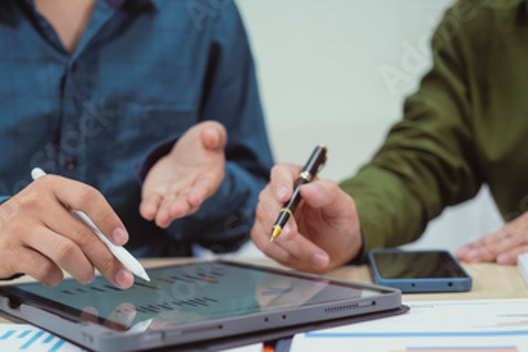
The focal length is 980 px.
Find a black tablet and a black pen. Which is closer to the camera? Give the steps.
Black tablet: pixel (189, 307), depth: about 70.0 cm
Black pen: pixel (296, 191), depth: about 85.9 cm
Compare the depths: 70.0 < 85.9
Answer: black tablet
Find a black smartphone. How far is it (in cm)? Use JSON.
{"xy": [418, 272], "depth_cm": 85.6}
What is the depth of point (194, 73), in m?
1.209
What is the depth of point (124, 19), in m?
1.144
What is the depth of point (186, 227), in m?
1.202
